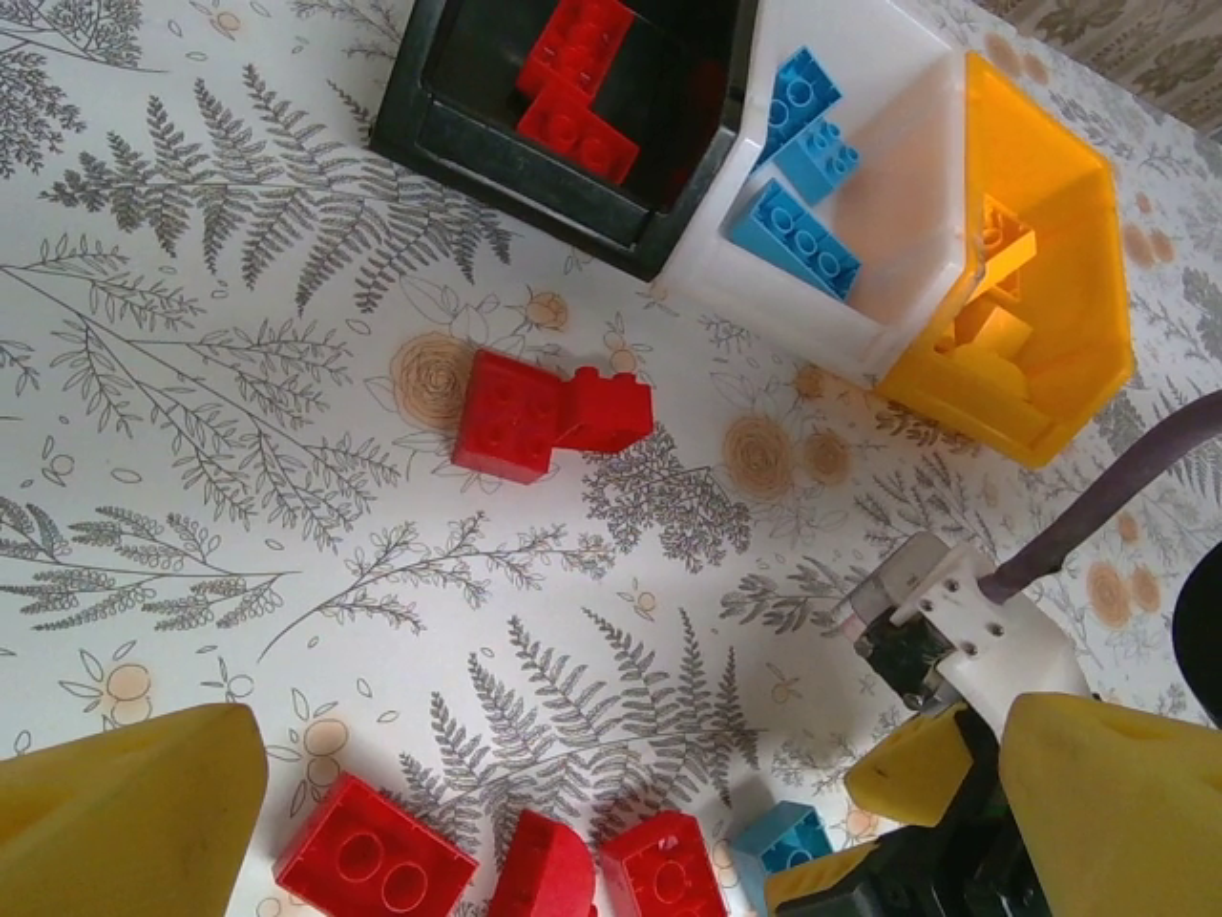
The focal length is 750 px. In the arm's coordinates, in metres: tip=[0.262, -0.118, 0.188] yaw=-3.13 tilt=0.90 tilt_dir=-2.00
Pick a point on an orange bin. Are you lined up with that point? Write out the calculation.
Orange bin: at (1079, 249)
Where the gripper would land, going straight down: (373, 727)
Error right in the image ≈ 0.344 m
Error up in the image ≈ 0.244 m
Image right, in the arm's axes = (cos(yaw), sin(yaw)) = (cos(-3.13), sin(-3.13)) = (-1.000, -0.012)
Image up, in the arm's axes = (-sin(yaw), cos(yaw)) = (0.012, -1.000)
Move = error right × image right + error up × image up = 0.344 × (-1.000, -0.012) + 0.244 × (0.012, -1.000) = (-0.341, -0.248) m
Target = tip + move = (0.262, -0.118) + (-0.341, -0.248) = (-0.079, -0.366) m
Length of the move = √((-0.341)² + (-0.248)²) = 0.422 m
Lined up (within 0.02 m)? 0.422 ≥ 0.02, so no
